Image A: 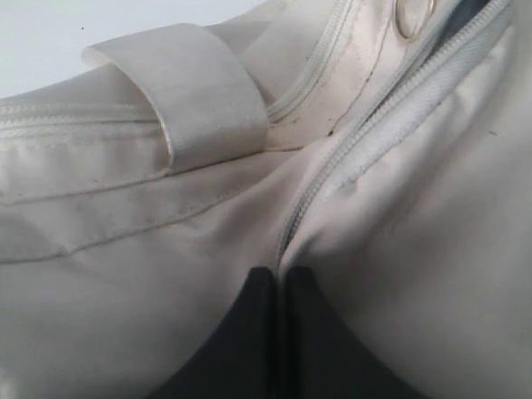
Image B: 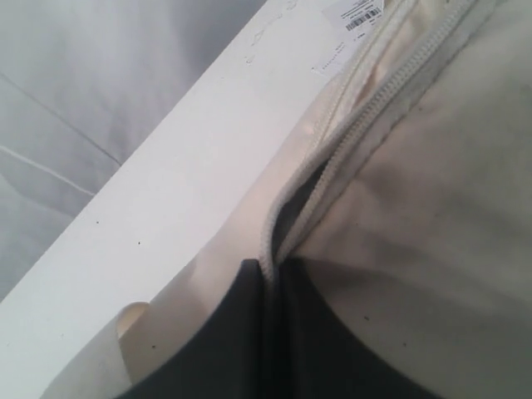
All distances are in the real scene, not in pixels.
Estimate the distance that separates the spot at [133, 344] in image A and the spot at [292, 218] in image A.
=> About 0.056 m
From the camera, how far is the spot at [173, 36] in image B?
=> About 0.441 m
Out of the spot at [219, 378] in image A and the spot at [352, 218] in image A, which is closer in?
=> The spot at [219, 378] in image A
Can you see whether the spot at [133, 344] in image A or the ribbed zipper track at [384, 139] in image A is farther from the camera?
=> The ribbed zipper track at [384, 139] in image A
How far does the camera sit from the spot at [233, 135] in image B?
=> About 0.354 m
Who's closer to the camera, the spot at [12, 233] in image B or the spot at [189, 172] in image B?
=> The spot at [189, 172] in image B
